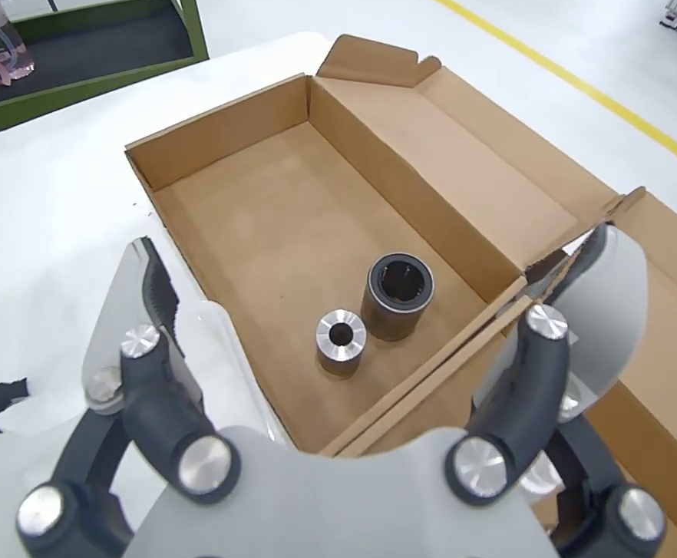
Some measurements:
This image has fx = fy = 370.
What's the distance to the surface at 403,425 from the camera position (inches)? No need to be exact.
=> 12
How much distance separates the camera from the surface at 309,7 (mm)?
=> 1687
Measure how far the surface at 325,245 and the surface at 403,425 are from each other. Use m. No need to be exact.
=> 0.18
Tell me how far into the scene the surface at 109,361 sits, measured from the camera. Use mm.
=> 90
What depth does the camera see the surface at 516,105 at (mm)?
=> 1416
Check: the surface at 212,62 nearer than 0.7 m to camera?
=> Yes
